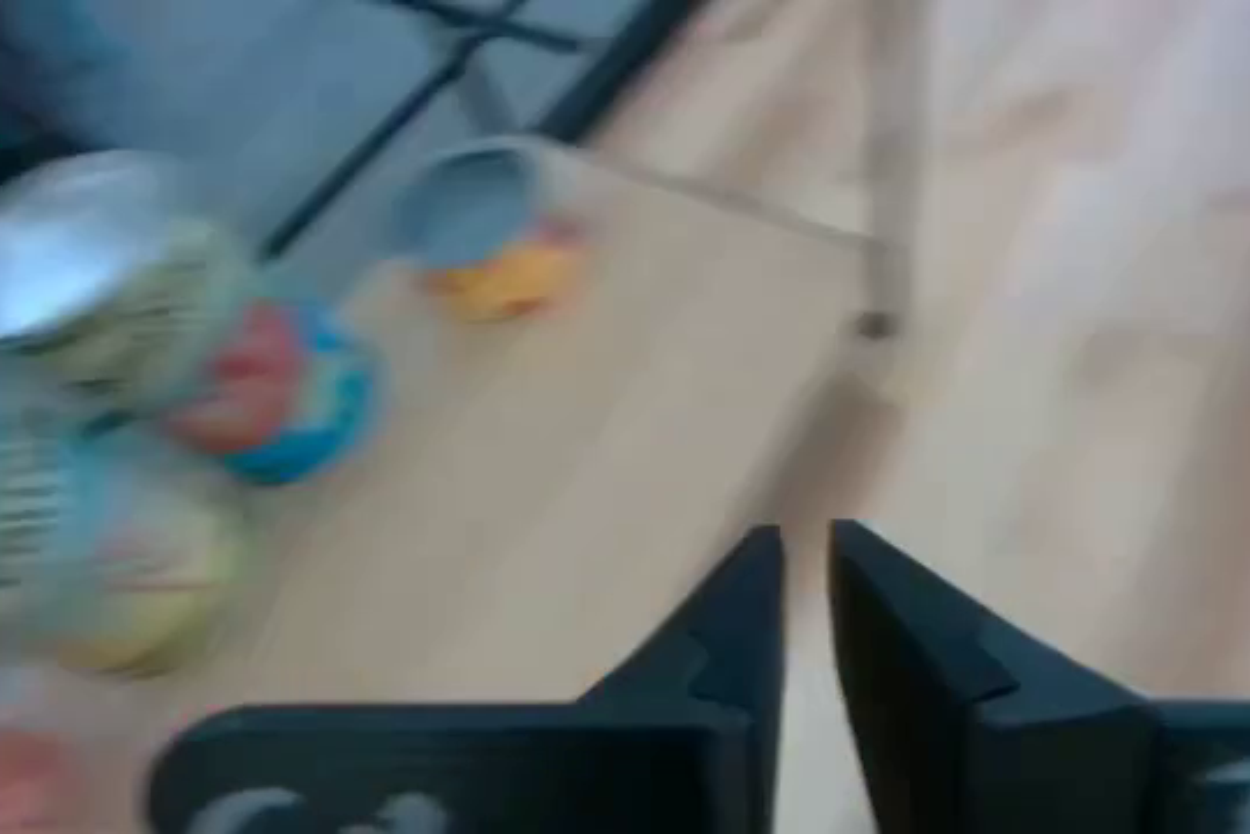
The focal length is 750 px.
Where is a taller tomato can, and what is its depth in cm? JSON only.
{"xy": [130, 302], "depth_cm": 20.6}
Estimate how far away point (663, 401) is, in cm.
27.0
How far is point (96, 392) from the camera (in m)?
0.213
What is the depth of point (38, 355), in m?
0.201
